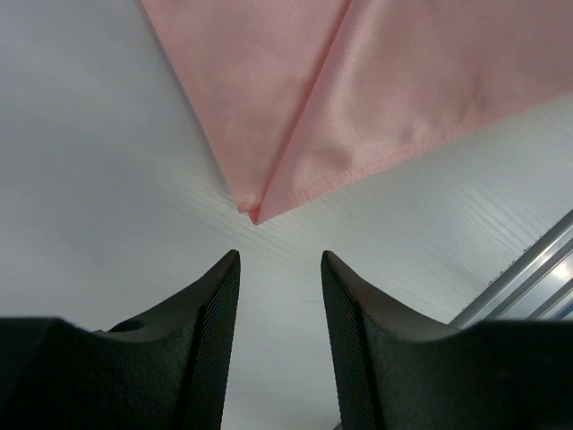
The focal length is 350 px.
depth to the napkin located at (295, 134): 19.3 cm
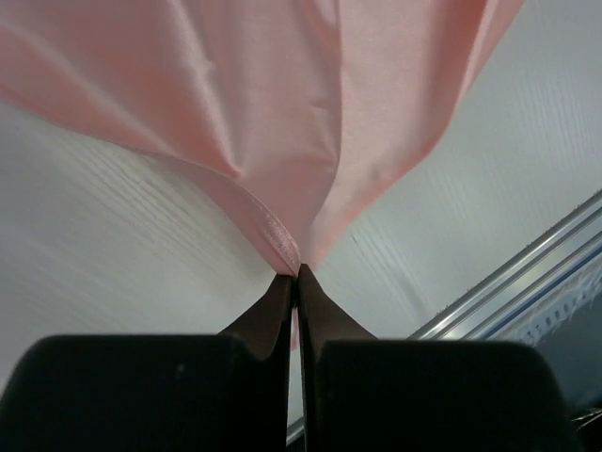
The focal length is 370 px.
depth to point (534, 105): 23.2 cm
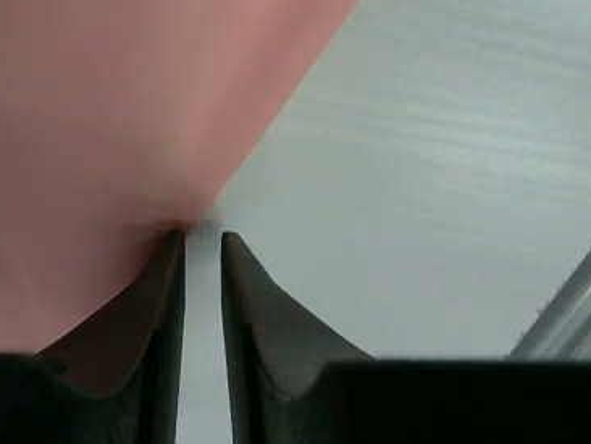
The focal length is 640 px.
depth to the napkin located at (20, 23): 10.7 cm
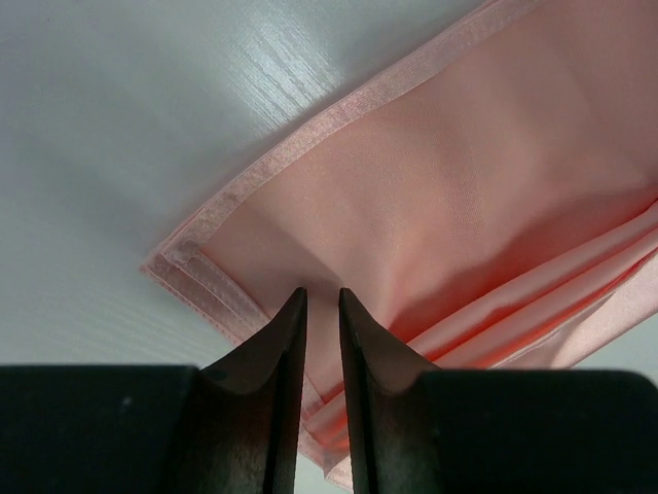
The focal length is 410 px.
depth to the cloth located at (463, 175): 14.4 cm
